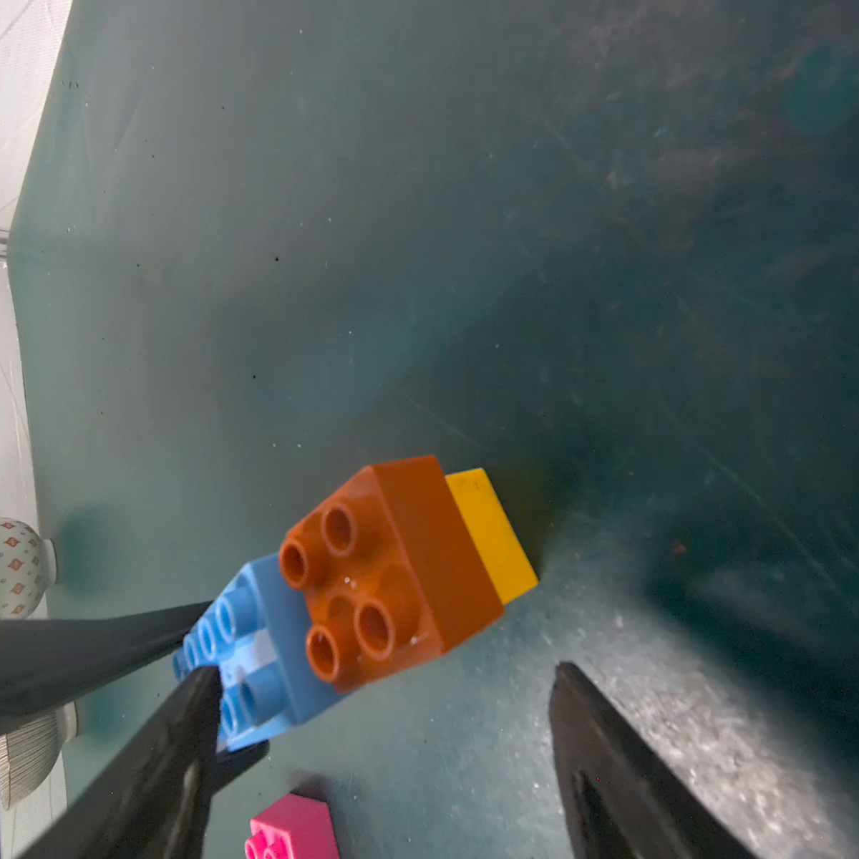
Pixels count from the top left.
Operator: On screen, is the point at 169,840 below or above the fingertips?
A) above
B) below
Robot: B) below
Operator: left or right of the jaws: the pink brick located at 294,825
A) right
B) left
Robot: B) left
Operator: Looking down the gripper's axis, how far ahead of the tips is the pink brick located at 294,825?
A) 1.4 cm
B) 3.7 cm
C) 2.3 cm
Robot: B) 3.7 cm
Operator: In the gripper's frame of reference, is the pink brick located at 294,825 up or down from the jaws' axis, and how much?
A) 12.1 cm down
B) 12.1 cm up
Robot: A) 12.1 cm down
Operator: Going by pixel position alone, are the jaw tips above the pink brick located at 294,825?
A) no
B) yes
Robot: B) yes
